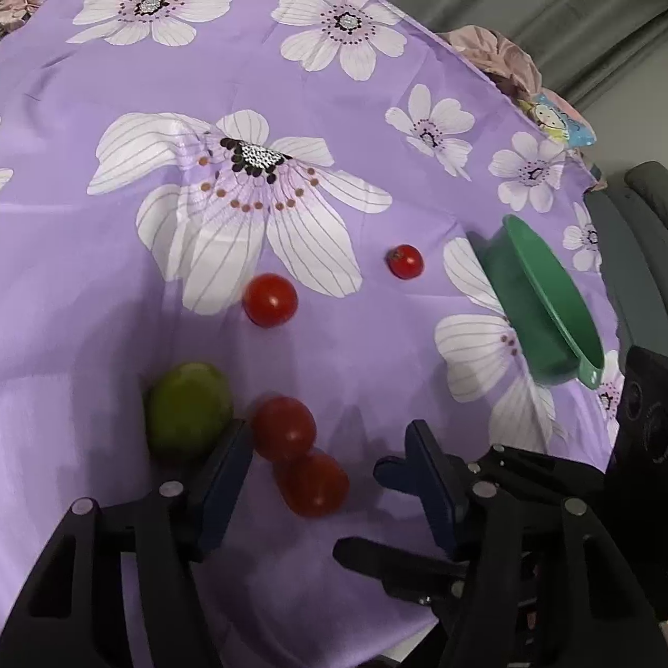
Looking at this photo, what's the depth of the yellow-green fruit at (190, 405)? No need to be exact. Tell me briefly.
=> Maybe 10 cm.
Before I do anything, I need to know how wide the cherry tomato at (269, 301) is. No need to be exact. Tell me briefly.
=> Around 3 cm across.
